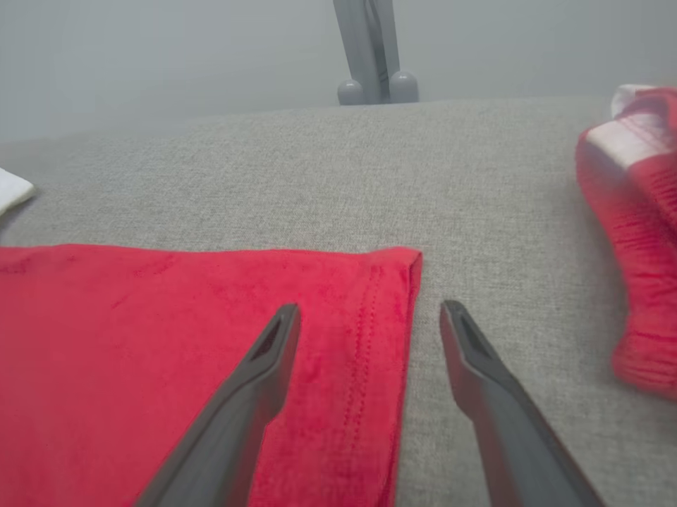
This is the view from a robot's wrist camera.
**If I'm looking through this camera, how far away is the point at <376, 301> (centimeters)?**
~13.0 centimetres

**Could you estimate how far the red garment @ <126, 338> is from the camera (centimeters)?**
~14.9 centimetres

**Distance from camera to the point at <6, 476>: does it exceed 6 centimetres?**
yes

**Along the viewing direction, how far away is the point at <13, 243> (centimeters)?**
~23.3 centimetres

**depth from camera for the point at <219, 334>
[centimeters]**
~14.0 centimetres

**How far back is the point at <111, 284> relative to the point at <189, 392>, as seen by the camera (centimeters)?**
~4.8 centimetres

